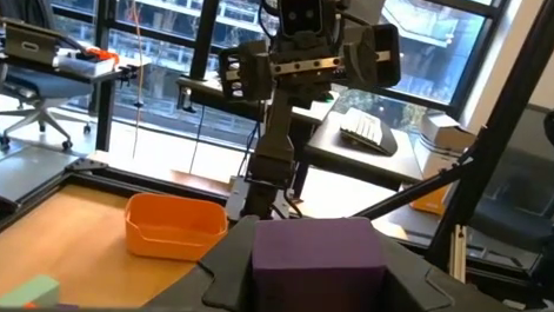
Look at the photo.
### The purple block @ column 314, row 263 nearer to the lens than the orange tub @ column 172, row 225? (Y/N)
Y.

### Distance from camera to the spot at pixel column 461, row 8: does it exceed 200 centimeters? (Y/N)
Y.

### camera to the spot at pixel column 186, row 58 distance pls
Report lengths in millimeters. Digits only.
3406

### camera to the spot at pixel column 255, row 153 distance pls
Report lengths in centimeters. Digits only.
68.7

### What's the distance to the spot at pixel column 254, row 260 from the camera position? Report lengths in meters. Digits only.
0.076

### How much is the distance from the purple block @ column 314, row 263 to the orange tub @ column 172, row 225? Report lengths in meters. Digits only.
0.612

